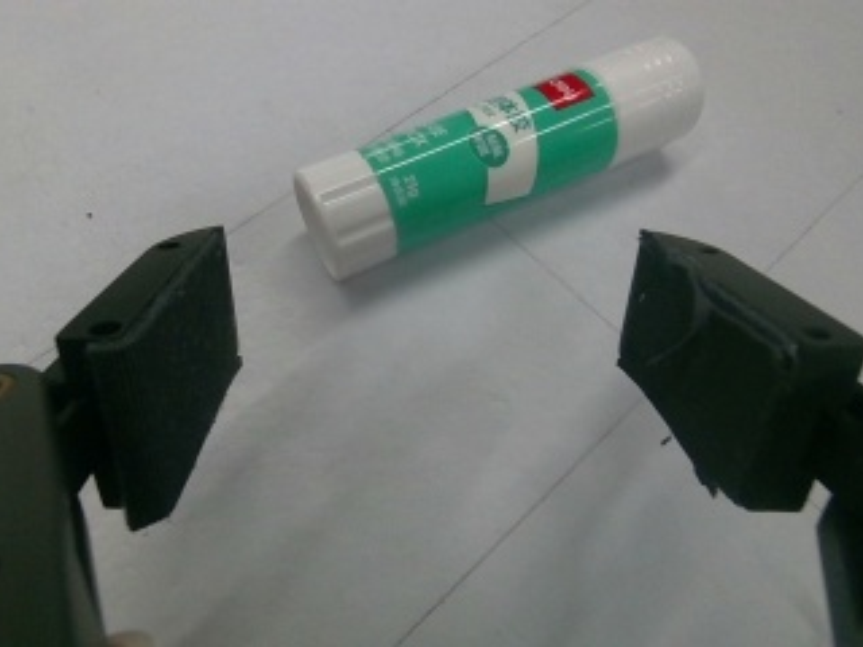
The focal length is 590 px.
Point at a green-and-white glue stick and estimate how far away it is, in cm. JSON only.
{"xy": [397, 192], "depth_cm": 12.2}
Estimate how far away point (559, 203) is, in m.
0.147
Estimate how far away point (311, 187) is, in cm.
12.1
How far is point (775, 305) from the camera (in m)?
0.078
